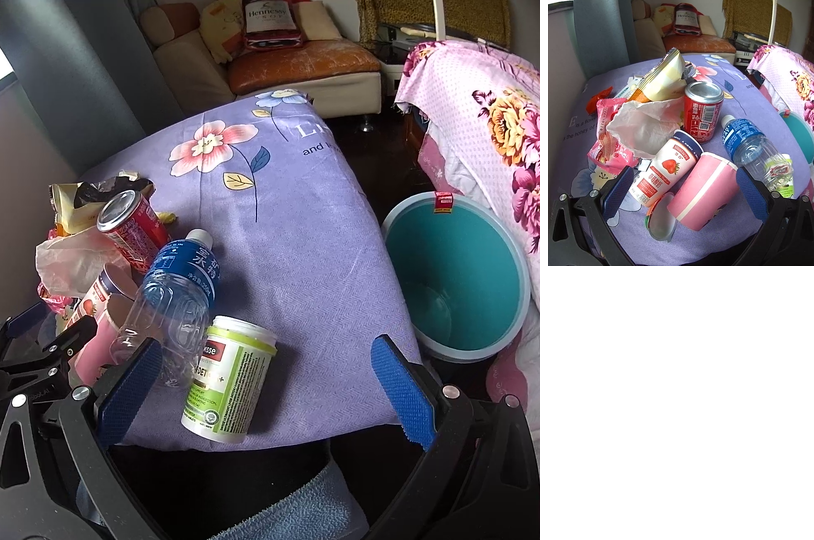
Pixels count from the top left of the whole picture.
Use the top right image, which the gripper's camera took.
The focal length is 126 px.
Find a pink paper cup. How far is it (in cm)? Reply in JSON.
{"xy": [704, 194], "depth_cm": 12.3}
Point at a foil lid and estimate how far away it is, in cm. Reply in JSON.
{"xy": [660, 221], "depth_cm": 13.2}
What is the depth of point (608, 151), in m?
0.145
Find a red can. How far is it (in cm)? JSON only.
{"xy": [702, 110], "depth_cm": 16.6}
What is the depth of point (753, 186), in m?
0.077
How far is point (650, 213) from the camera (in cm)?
12.3
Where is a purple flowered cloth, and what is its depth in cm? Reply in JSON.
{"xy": [739, 96], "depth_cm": 30.8}
